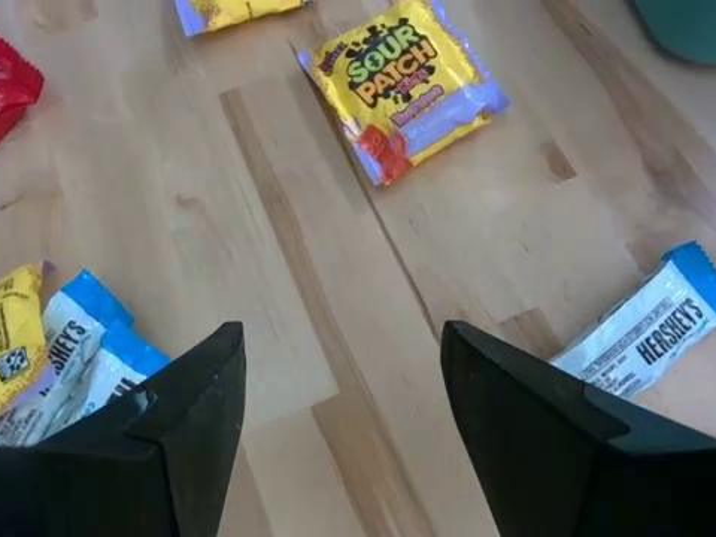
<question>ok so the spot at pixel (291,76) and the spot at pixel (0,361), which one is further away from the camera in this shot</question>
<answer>The spot at pixel (291,76).</answer>
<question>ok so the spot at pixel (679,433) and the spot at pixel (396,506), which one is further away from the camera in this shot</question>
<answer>The spot at pixel (396,506).</answer>
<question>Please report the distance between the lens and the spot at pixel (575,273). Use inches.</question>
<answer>8.2in.</answer>
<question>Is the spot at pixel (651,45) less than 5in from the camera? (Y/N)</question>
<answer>N.</answer>
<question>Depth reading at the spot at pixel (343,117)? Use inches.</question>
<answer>8.7in.</answer>
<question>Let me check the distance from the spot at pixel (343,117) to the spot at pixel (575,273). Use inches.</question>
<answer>4.7in.</answer>
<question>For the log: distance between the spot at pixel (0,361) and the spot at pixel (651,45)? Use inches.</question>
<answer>12.2in.</answer>
